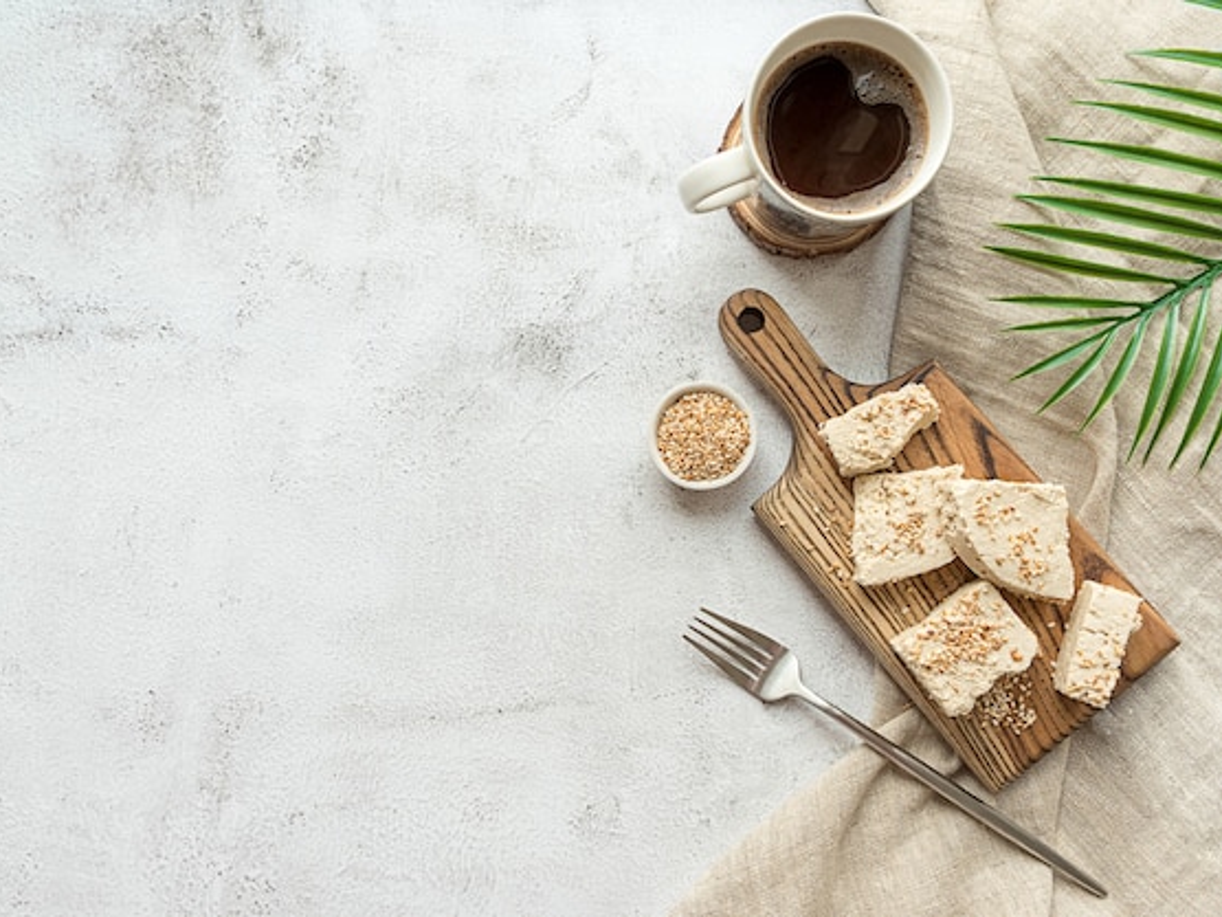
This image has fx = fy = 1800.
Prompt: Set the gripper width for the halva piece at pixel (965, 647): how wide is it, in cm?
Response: 4.6

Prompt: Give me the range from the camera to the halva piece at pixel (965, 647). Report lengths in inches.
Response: 27.7

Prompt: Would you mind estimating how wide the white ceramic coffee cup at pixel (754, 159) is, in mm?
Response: 77

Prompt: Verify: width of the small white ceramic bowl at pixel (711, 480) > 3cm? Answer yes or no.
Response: yes

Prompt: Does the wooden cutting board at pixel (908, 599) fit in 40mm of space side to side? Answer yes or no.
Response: no

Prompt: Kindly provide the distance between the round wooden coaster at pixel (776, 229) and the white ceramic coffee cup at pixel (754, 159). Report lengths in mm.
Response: 54

